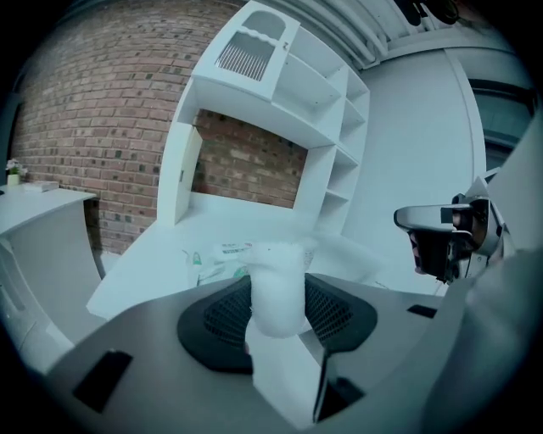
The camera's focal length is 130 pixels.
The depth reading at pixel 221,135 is 594 mm.
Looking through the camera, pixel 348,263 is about 405 mm away.
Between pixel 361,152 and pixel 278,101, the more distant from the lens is pixel 361,152.
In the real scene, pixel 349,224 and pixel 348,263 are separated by 732 mm, point to point.
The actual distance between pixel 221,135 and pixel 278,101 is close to 386 mm.
